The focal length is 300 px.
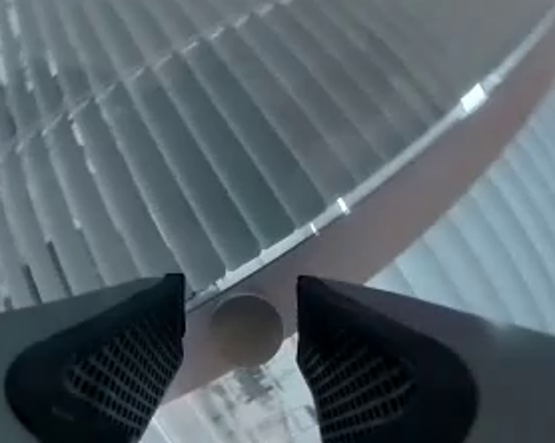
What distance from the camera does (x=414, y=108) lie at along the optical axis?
0.18 m

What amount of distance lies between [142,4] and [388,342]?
0.814 ft

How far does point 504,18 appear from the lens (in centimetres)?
19.9

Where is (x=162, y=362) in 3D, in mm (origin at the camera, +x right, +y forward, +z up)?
(-37, 101, -50)

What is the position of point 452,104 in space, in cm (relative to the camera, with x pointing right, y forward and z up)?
(11.8, 18.0, 7.0)

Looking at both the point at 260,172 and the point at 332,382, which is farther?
the point at 260,172

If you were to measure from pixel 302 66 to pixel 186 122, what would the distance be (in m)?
0.08

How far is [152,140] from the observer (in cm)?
16.3

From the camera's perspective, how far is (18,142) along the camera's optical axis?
152 mm

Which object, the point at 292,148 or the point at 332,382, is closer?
the point at 332,382

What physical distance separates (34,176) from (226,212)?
4.88 inches

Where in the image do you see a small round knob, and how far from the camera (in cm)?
(246,328), 12.7 cm

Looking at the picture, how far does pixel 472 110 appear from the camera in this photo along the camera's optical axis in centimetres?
17.1

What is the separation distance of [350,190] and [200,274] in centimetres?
9.0

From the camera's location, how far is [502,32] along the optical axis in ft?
0.64

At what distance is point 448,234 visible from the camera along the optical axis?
6.58 inches

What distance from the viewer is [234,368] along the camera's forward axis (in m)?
0.14
